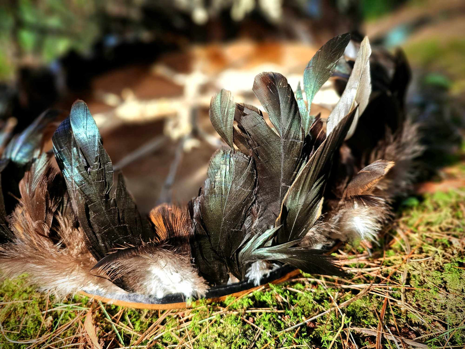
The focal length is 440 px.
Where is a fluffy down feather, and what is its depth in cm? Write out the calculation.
Position in the image: (155, 271)
Opposite edges: (100, 266), (206, 283)
Apparent span = √((206 - 100)² + (283 - 266)²) = 107 px
Actual span ≈ 7.8 cm
Depth = focal length · actual span / apparent span = 440 · 7.8 / 107 = 32.1 cm
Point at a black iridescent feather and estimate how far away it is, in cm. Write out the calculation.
Position in the image: (96, 185)
Opposite edges: (72, 107), (119, 245)
Apparent span = √((119 - 72)² + (245 - 107)²) = 146 px
Actual span ≈ 10.5 cm
Depth = focal length · actual span / apparent span = 440 · 10.5 / 146 = 31.6 cm
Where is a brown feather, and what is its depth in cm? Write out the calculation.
Position in the image: (171, 225)
Opposite edges: (156, 206), (190, 251)
Apparent span = √((190 - 156)² + (251 - 206)²) = 56 px
Actual span ≈ 4.2 cm
Depth = focal length · actual span / apparent span = 440 · 4.2 / 56 = 33.0 cm
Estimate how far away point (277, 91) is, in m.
0.32
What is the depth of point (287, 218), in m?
0.32
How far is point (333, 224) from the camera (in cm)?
34.1
